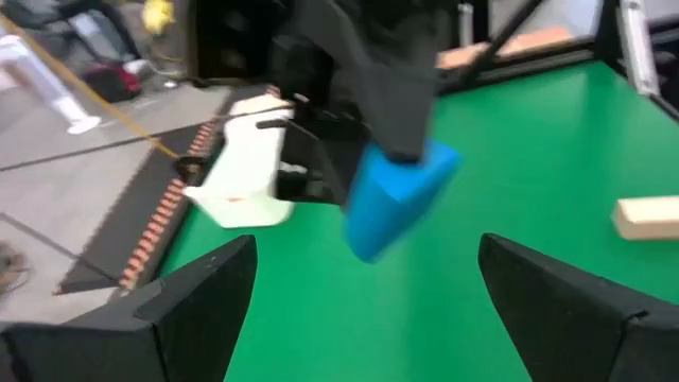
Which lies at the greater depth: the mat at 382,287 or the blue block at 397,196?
the mat
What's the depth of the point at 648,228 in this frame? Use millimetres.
329 mm
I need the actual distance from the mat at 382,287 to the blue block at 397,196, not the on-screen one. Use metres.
0.322 m
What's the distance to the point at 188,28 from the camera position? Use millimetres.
149 mm
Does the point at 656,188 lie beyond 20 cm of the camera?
yes
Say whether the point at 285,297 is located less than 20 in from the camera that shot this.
yes
